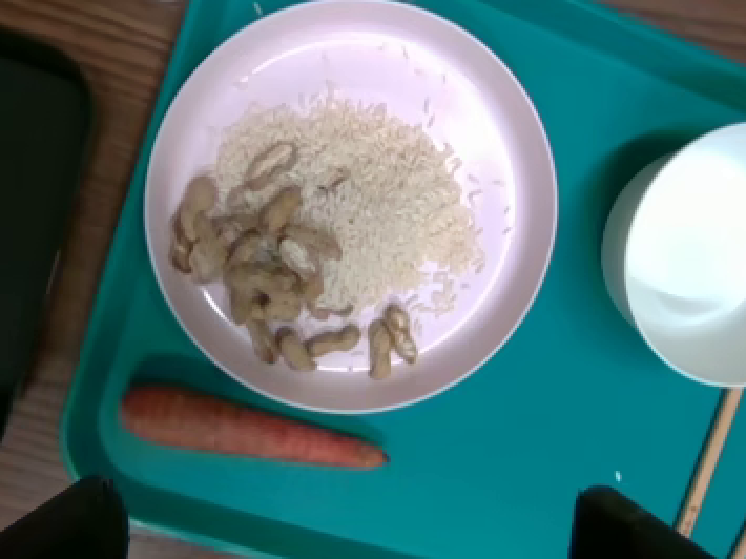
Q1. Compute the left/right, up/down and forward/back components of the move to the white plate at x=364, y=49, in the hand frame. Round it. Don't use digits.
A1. Right zero inches, then up one inch, then forward ten inches.

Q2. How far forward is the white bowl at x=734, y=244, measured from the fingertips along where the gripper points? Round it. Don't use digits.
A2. Ten inches.

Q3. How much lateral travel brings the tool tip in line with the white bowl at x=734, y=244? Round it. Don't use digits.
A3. Right eight inches.

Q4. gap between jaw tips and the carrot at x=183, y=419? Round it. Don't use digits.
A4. Nine inches.

